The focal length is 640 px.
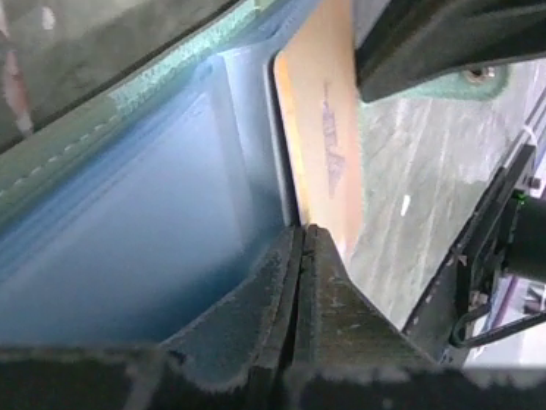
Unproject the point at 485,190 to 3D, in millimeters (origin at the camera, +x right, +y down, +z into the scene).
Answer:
(149, -10, 431)

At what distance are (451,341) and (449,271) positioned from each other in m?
0.05

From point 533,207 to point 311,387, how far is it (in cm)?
46.3

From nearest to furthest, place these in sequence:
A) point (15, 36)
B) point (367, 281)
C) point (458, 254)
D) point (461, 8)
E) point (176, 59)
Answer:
1. point (15, 36)
2. point (176, 59)
3. point (461, 8)
4. point (367, 281)
5. point (458, 254)

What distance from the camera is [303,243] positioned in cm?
12.8

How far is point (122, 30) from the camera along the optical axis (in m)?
0.12

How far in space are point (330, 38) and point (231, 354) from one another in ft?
0.38

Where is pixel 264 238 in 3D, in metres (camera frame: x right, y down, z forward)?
(-0.002, 0.008, 0.159)

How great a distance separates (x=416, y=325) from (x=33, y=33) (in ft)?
0.91

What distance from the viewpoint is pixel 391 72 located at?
0.585ft

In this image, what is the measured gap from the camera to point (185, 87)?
131 mm

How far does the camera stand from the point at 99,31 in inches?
4.36

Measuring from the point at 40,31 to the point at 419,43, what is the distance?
103 millimetres

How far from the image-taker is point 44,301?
0.358ft

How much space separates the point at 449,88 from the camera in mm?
194

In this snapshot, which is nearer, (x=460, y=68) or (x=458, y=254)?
(x=460, y=68)

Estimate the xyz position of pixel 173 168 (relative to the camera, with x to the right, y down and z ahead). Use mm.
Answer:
(-20, -8, 130)

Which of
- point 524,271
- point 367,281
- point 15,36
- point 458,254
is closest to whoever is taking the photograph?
point 15,36

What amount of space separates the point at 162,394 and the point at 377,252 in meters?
0.23

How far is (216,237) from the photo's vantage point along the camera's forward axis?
144 mm

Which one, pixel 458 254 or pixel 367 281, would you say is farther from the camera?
pixel 458 254

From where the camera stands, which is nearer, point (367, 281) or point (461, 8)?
point (461, 8)

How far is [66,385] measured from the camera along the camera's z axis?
35mm
